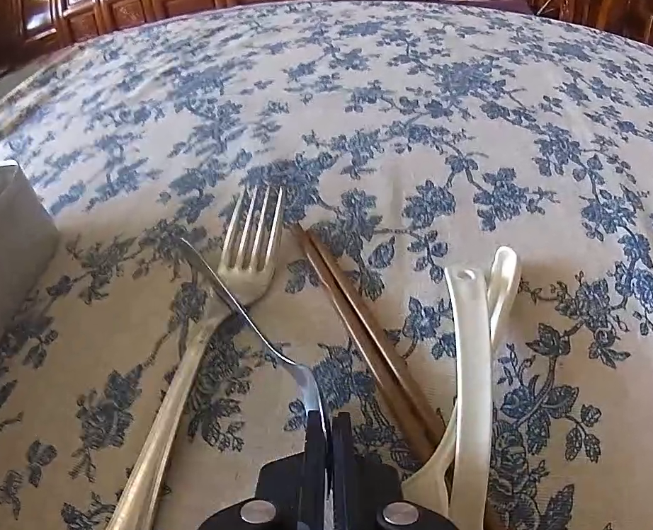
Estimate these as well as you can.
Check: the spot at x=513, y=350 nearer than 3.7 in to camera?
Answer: no
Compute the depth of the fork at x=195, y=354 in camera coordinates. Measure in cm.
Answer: 16.1 cm
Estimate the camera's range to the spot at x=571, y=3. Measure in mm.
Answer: 666 mm
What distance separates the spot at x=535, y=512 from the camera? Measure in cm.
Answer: 10.7 cm
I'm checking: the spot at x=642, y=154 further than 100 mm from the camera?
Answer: yes
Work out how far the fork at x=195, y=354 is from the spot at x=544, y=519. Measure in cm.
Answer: 13.7 cm
